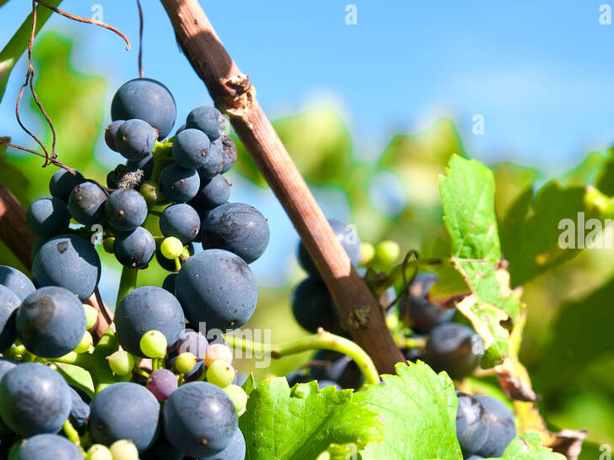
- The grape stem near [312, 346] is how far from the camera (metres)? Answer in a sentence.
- The distance from the camera to the grape stem near [312, 346] is 0.334 metres.
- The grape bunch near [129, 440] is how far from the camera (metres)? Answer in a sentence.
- The distance from the camera to the grape bunch near [129, 440] is 0.275 metres.
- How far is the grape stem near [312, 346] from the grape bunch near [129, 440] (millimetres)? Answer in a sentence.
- The grape stem near [312, 346] and the grape bunch near [129, 440] sit about 73 millimetres from each other.
